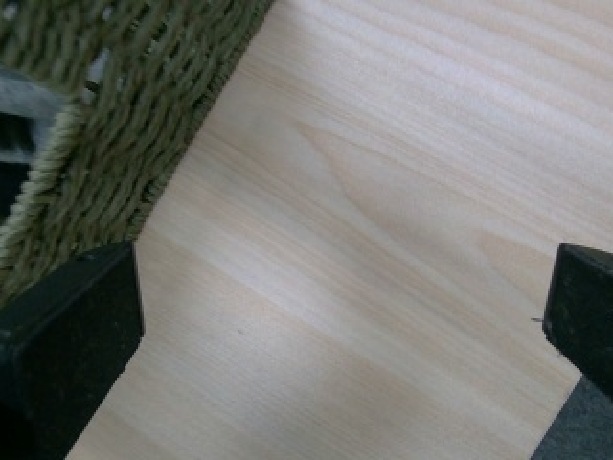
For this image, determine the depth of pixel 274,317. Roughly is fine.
~174 mm.
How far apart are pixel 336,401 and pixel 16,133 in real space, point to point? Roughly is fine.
~154 mm.
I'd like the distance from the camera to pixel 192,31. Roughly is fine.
~138 mm.
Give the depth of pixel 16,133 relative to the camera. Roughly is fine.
~140 mm.
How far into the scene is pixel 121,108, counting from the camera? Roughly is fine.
~126 mm.
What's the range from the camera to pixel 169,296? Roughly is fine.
~180 mm.
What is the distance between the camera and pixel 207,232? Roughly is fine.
~178 mm.
